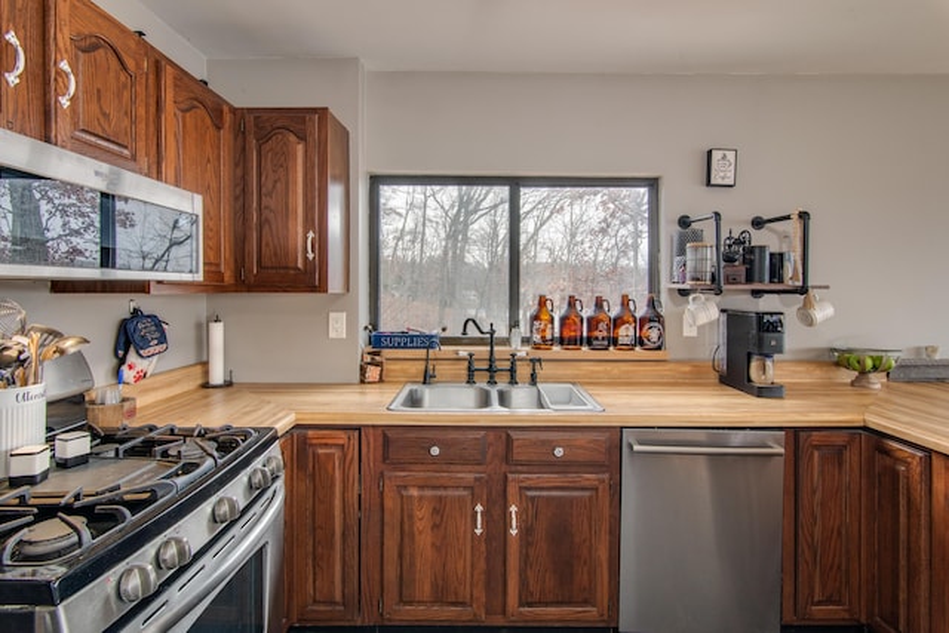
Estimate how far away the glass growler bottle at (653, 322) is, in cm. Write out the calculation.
Edges: (651, 293), (651, 350)
Actual size ~ 27.1 cm
Size in pixels = 350 - 293 = 57 px
Focal length ~ 540 px
Depth = focal length * actual size / size in pixels = 540 * 27.1 / 57 = 256.7 cm
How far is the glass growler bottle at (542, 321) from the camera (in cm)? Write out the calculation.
Edges: (543, 294), (543, 349)
Actual size ~ 26.4 cm
Size in pixels = 349 - 294 = 55 px
Depth = focal length * actual size / size in pixels = 540 * 26.4 / 55 = 259.2 cm
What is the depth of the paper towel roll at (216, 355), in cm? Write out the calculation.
Edges: (216, 316), (217, 387)
Actual size ~ 31.2 cm
Size in pixels = sqrt((217 - 216)**2 + (387 - 316)**2) = 71 px
Depth = focal length * actual size / size in pixels = 540 * 31.2 / 71 = 237.3 cm
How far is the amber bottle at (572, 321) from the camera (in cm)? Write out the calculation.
Edges: (572, 294), (571, 349)
Actual size ~ 26.5 cm
Size in pixels = sqrt((572 - 571)**2 + (349 - 294)**2) = 55 px
Depth = focal length * actual size / size in pixels = 540 * 26.5 / 55 = 260.2 cm
